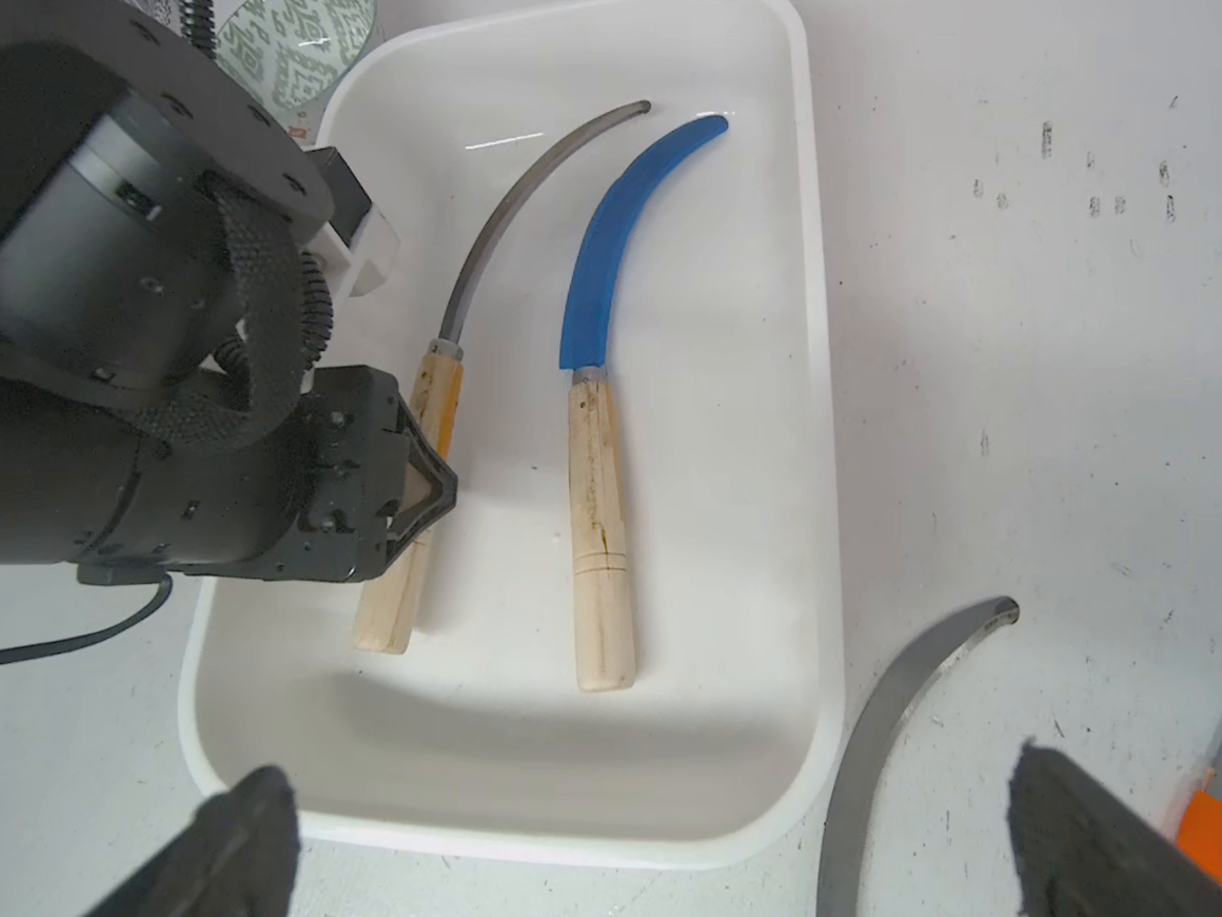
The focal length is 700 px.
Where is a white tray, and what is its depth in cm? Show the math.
Pixel: (446, 748)
Opposite edges: (511, 14), (511, 857)
Span in the image = 857 − 14 = 843 px
Actual span ≈ 35.4 cm
Distance from the camera = focal length × actual span / span in the image = 700 × 35.4 / 843 = 29.4 cm
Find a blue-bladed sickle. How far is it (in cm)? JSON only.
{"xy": [607, 657], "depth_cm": 29.0}
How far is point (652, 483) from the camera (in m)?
0.325
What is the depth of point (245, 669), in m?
0.284
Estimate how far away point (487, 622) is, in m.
0.315
